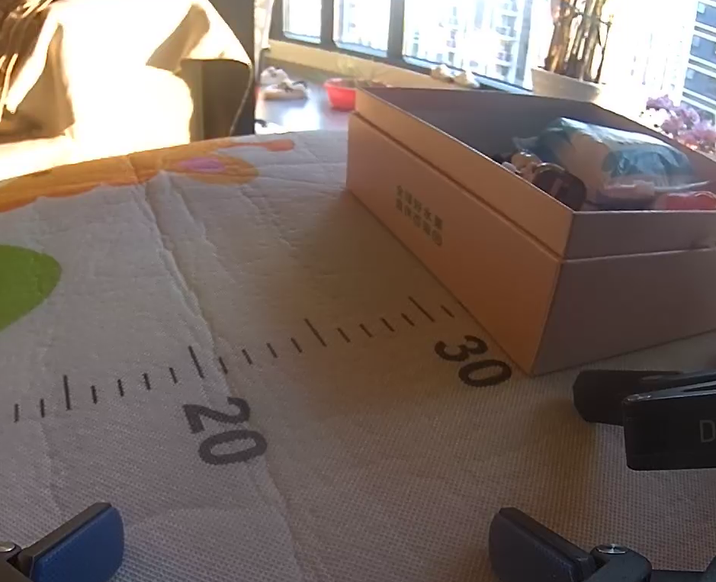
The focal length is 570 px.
Say how far the spot at pixel 487,73 is from the spot at pixel 581,343. Give it in millimetres. A rough figure will do.

2858 millimetres

Distance from the spot at pixel 107,98 to the spot at pixel 514,194 in millimetres? A rough figure will do.

769 millimetres

What's the camera's distance to the spot at pixel 541,213 in millimetres? A rough figure will do.

196 millimetres

Say the depth of the spot at pixel 514,194. Give it in millimetres. A rough figure will do.

209 millimetres

Would the spot at pixel 677,62 be more than 2600 millimetres from the camera in this shot?

no

Is it the spot at pixel 581,343 or the spot at pixel 243,492 that's farther from the camera?

the spot at pixel 581,343

What is the depth value of the spot at pixel 107,98 in millimetres? A rough figure will do.

784 millimetres

